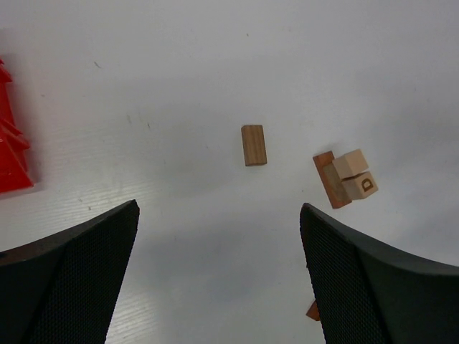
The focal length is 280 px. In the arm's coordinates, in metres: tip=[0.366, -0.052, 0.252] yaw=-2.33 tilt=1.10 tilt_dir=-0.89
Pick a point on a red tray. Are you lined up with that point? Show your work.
Red tray: at (11, 143)
Where the gripper would land if lowered straight down: (179, 222)
Offset right in the picture ≈ -0.190 m
Offset up in the picture ≈ 0.079 m
Picture right, in the arm's axes = (cos(yaw), sin(yaw)) = (cos(-2.33), sin(-2.33)) = (-0.688, -0.725)
Picture up, in the arm's axes = (-sin(yaw), cos(yaw)) = (0.725, -0.688)
Move = offset right · picture right + offset up · picture up = -0.190 · (-0.688, -0.725) + 0.079 · (0.725, -0.688) = (0.188, 0.083) m
Goal = tip + move = (0.366, -0.052) + (0.188, 0.083) = (0.554, 0.031) m
Distance to move = √(0.188² + 0.083²) = 0.206 m
Lined up (within 0.02 m)? 0.206 ≥ 0.02, so no
